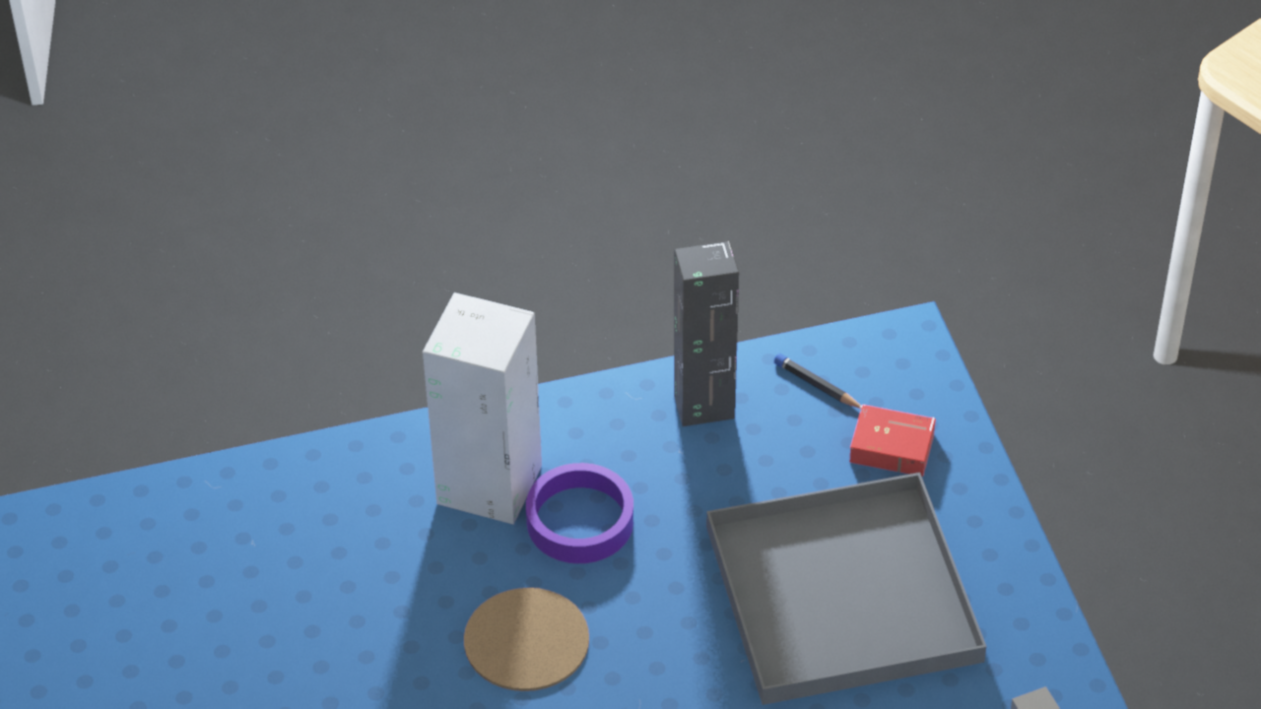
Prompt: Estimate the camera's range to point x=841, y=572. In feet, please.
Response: 8.1

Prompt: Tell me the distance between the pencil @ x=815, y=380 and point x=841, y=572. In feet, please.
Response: 0.7

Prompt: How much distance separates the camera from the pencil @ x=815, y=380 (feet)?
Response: 8.6

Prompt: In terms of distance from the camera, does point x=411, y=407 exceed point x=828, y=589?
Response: Yes.

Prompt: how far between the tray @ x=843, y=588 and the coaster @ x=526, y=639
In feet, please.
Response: 0.9

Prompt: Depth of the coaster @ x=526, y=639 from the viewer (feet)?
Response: 8.0

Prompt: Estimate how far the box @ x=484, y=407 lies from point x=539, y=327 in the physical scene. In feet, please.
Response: 3.8

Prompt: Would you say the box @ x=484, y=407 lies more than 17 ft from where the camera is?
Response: No.

